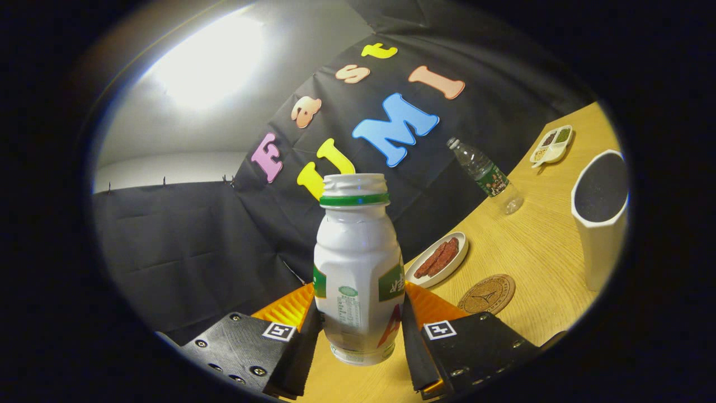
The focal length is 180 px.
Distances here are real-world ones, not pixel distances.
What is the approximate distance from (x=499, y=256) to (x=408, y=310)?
0.794 ft

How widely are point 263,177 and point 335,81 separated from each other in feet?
2.70

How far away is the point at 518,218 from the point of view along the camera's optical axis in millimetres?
263

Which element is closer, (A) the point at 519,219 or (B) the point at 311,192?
(A) the point at 519,219

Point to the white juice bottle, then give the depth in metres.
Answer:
(358, 268), 0.086 metres

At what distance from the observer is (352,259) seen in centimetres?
8.6

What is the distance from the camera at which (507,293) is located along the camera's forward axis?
14.7 centimetres

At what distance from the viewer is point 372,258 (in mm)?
87

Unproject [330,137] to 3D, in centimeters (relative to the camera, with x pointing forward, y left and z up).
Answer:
(85.9, 17.0, 41.1)

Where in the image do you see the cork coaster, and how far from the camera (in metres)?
(487,294), 0.178 metres

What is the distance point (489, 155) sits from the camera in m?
0.63

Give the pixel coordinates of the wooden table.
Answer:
(537, 263)

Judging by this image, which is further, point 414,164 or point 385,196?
point 414,164

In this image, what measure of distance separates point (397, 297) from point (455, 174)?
71.5 centimetres

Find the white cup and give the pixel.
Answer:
(602, 218)

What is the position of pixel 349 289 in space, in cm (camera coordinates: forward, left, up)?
(8.7, 0.8, -4.8)

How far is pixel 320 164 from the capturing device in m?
0.89

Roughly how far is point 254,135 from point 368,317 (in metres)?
1.87

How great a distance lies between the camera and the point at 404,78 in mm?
702

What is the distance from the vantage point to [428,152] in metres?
0.71

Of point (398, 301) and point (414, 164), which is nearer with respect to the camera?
point (398, 301)
